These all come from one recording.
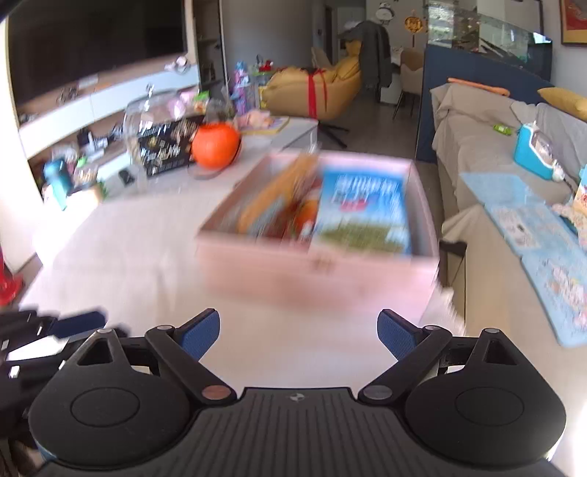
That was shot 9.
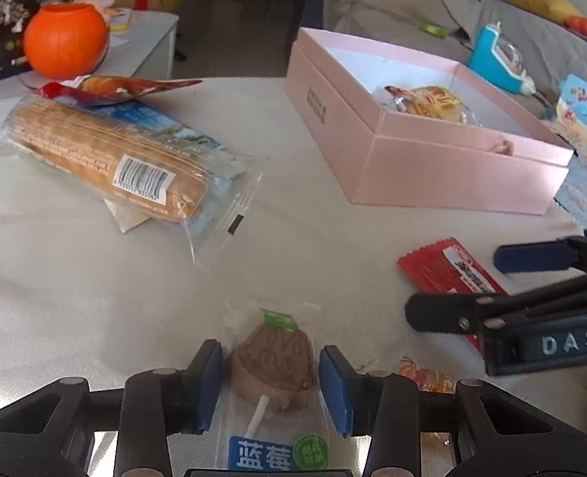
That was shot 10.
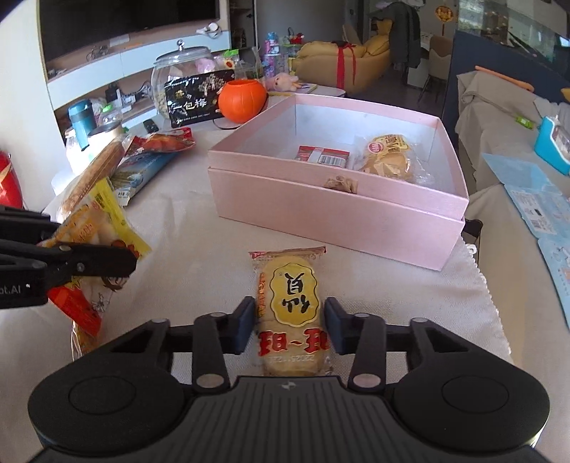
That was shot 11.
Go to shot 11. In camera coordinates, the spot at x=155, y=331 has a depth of 8 cm.
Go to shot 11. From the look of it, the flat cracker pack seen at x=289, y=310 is 13 cm from the camera.
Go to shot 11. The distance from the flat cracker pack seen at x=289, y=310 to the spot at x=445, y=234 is 12 cm.
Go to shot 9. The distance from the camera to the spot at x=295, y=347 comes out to 21 cm.
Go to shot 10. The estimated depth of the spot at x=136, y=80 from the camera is 30 cm.
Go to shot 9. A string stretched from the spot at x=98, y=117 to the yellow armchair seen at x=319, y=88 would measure 159 cm.
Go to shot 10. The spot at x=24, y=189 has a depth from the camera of 22 cm.
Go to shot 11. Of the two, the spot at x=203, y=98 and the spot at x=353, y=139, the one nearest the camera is the spot at x=353, y=139.
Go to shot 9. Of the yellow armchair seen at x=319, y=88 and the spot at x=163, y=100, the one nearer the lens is the spot at x=163, y=100.
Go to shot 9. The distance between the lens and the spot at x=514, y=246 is 42 cm.
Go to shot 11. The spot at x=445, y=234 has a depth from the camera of 16 cm.
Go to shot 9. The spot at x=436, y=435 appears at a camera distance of 4 cm.
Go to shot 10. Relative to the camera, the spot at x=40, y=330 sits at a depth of 15 cm.
